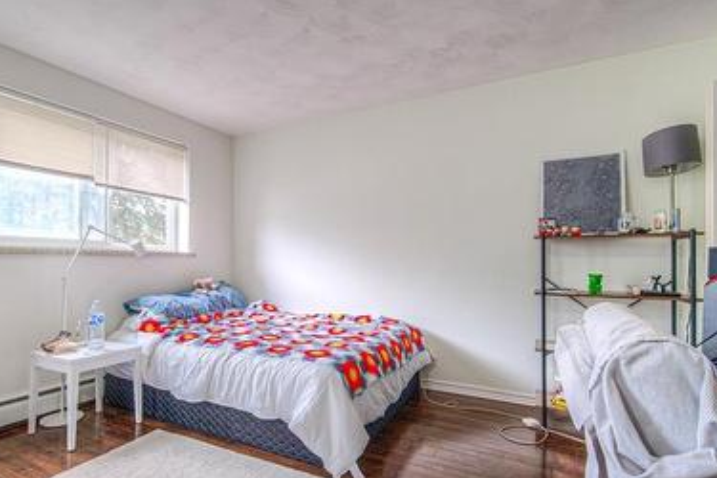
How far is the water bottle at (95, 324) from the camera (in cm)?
276.2
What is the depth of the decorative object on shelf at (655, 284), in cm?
268.6
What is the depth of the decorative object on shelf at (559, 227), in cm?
280.1
